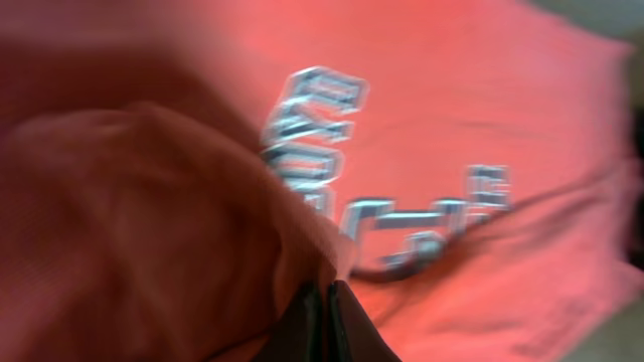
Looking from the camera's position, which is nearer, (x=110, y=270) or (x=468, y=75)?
(x=110, y=270)

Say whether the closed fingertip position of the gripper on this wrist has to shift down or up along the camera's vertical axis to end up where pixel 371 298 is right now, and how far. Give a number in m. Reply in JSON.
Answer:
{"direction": "down", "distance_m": 0.032}

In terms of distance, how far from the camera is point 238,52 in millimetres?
150

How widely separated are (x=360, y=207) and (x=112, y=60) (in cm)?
13.3

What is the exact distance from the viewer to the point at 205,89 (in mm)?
141

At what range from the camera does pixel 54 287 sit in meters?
0.112

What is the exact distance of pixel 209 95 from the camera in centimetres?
14.2

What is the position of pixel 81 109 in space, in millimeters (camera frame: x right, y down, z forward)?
(-91, -27, 120)

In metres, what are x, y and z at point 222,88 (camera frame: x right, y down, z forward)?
(-0.045, -0.041, 0.144)

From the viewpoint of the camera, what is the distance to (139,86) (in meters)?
0.130

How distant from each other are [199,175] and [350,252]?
0.288ft

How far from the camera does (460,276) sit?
22.0 cm

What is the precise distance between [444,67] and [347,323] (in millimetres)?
211

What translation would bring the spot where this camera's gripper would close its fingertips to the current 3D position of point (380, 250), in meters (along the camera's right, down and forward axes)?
(0.034, 0.007, 0.095)

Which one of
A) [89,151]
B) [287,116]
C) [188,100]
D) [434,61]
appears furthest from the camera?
[434,61]

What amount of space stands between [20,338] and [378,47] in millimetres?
210

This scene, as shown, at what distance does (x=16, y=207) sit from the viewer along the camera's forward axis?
0.107m

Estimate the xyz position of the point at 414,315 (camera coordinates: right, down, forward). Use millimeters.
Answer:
(55, 82, 199)

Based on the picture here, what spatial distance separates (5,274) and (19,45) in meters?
0.076

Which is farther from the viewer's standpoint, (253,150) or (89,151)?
(253,150)

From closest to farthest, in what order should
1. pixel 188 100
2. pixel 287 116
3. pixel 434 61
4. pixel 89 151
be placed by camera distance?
1. pixel 89 151
2. pixel 188 100
3. pixel 287 116
4. pixel 434 61

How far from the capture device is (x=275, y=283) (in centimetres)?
14.5

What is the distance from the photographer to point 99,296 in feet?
0.385

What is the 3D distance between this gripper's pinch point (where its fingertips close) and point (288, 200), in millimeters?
63

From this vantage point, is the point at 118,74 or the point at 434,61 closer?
the point at 118,74

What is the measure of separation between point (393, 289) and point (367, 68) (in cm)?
13.1

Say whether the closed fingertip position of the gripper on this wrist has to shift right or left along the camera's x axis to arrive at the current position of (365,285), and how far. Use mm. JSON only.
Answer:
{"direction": "right", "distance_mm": 24}
